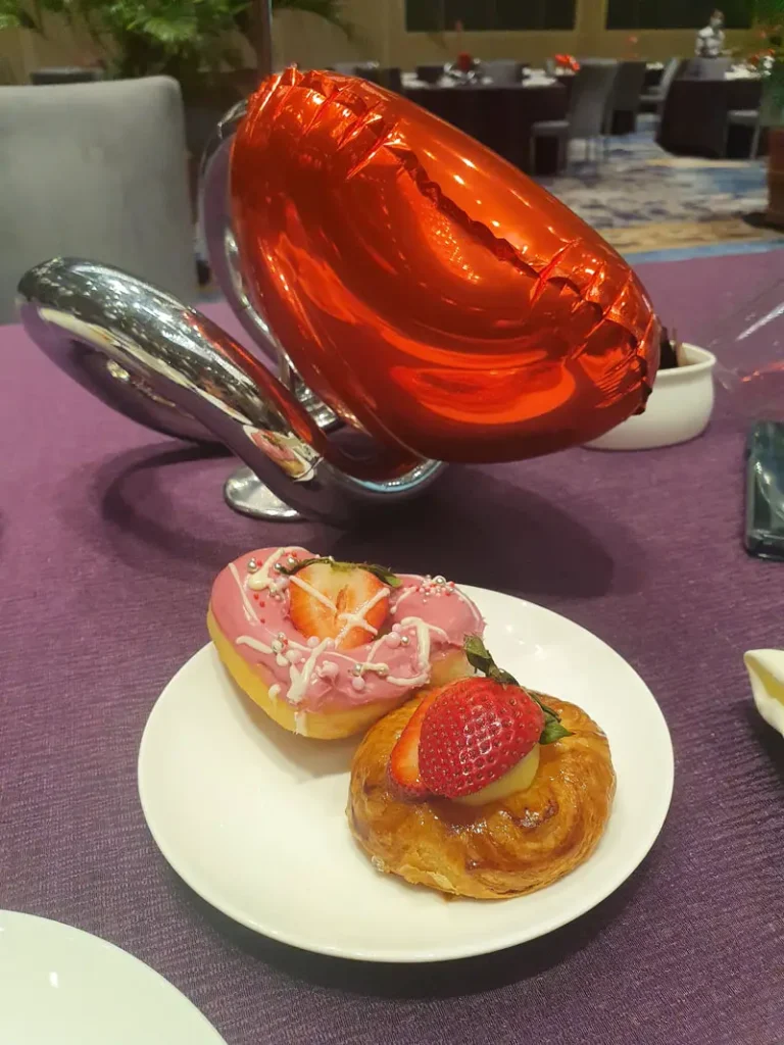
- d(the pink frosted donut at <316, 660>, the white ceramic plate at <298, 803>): 4.9cm.
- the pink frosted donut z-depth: 45.1cm.
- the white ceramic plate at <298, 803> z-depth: 44.3cm.
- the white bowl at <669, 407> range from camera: 67.4cm.
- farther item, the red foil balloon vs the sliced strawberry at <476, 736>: The red foil balloon.
